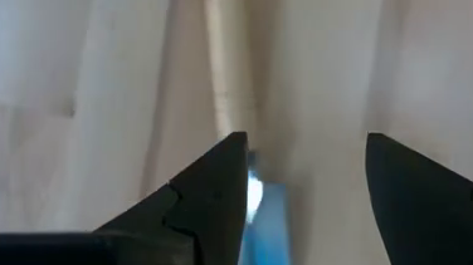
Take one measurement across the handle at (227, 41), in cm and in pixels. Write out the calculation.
True span ≈ 1.7 cm
Edges: (209, 43), (248, 39)
Span in the image = sqrt((248 - 209)^2 + (43 - 39)^2) = 39 px
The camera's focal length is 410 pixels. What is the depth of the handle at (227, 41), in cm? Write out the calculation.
Depth = focal length * true span / span in the image = 410 * 1.7 / 39 = 17.9 cm
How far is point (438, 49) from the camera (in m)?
0.178
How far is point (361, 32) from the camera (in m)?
0.180
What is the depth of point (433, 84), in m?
0.177
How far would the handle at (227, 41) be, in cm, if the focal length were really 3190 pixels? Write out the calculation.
Depth = focal length * true span / span in the image = 3190 * 1.7 / 39 = 139.1 cm
